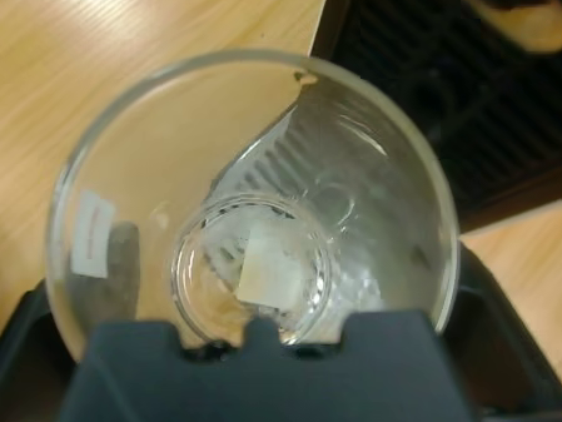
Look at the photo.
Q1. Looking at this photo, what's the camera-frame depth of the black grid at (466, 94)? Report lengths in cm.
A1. 10.0 centimetres

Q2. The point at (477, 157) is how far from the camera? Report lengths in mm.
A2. 112 millimetres

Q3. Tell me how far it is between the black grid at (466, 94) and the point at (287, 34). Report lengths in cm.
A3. 12.8 centimetres

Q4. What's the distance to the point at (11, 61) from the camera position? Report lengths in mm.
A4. 179 millimetres

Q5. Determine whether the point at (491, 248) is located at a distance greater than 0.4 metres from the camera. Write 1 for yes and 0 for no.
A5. 0

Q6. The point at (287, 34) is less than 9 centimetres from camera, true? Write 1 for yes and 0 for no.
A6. 0

